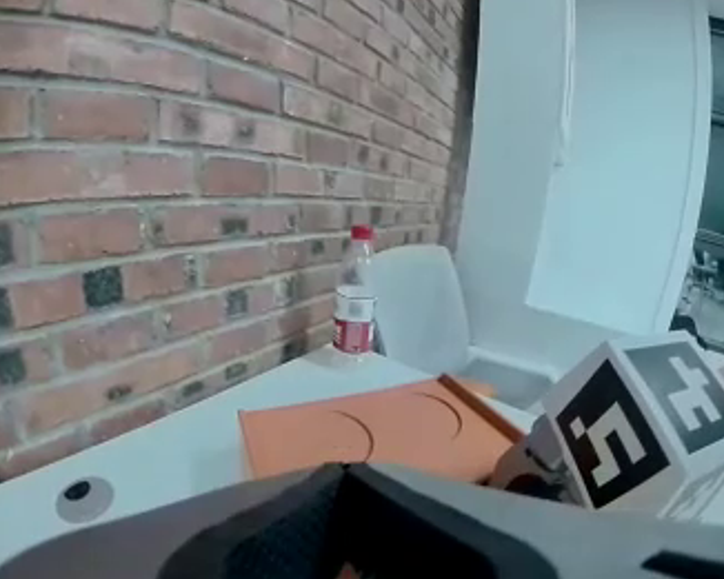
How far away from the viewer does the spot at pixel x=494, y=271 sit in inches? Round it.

40

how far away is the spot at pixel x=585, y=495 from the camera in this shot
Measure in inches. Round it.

5

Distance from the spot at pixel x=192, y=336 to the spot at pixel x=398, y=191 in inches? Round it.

23

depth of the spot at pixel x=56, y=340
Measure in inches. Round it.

10

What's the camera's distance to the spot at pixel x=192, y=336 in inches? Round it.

16

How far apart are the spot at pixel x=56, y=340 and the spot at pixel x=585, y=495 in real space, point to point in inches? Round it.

17

